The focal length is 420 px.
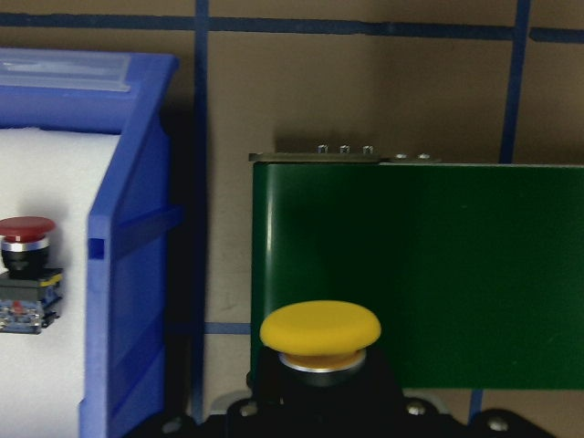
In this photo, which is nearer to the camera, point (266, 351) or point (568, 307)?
point (266, 351)

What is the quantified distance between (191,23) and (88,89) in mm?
100

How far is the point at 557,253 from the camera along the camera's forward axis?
0.272 m

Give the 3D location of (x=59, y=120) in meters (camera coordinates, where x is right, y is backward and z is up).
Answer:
(-0.163, -0.293, 0.069)

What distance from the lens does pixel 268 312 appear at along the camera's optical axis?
0.907 feet

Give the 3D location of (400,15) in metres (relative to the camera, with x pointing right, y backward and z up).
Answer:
(0.079, -0.315, 0.154)

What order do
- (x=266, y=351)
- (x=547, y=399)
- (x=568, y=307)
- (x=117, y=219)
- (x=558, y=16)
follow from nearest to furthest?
(x=266, y=351), (x=117, y=219), (x=568, y=307), (x=558, y=16), (x=547, y=399)

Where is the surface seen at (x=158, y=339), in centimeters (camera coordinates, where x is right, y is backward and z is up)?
(-10.7, -33.4, -9.4)

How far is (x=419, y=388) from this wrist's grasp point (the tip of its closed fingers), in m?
0.153

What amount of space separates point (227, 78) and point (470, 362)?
26.7 cm

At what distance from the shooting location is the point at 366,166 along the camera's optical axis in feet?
0.859

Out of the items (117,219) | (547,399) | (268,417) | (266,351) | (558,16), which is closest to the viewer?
(268,417)

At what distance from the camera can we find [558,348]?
0.922ft

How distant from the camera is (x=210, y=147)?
1.089ft

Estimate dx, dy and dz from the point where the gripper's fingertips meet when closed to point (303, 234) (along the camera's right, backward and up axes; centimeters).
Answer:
(-0.7, -10.8, 4.8)

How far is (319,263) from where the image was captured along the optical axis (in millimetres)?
272

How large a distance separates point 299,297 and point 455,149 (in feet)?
0.562

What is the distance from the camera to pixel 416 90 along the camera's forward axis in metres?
0.324

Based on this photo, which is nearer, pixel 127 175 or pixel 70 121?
pixel 127 175

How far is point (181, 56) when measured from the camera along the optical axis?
32.2cm

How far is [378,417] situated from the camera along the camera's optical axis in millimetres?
110

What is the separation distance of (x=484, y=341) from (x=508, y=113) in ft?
0.570

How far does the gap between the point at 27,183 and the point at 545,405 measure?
455 millimetres

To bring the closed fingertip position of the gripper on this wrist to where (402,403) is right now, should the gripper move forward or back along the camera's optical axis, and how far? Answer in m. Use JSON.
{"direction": "back", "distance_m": 0.045}

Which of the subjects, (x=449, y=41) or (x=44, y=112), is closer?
(x=44, y=112)

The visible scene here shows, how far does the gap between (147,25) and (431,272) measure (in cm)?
27.3

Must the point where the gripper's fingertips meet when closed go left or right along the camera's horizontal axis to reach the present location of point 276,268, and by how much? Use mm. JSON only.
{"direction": "left", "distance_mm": 24}
